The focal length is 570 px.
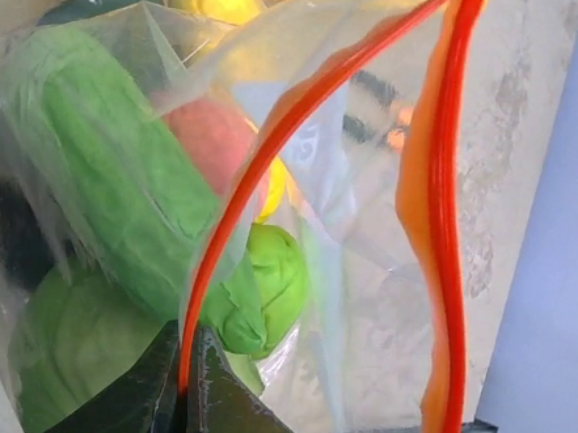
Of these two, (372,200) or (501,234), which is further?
(501,234)

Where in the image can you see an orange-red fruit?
[220,139]

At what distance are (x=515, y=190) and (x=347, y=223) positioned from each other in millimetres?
349

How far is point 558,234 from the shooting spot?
84.6 centimetres

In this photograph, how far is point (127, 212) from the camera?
0.163m

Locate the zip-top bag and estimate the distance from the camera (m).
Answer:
[338,250], 0.502 m

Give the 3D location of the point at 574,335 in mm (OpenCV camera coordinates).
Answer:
(381, 162, 803)

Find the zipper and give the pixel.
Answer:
(286, 109)

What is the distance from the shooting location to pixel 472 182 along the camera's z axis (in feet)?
2.190

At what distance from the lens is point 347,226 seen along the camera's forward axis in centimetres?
50.6

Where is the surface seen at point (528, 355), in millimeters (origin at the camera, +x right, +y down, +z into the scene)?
(333, 197, 831)

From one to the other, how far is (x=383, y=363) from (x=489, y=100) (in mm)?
316

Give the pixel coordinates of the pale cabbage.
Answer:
(92, 342)

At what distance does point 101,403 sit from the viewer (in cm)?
8.5

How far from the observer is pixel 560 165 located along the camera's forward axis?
86.6 cm

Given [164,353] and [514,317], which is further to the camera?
[514,317]

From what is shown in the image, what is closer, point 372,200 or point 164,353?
point 164,353

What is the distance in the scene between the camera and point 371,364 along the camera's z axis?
0.573 meters

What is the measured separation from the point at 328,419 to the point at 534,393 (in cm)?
41.1

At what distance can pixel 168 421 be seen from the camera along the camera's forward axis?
7.9 centimetres

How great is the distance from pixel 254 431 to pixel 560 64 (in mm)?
832
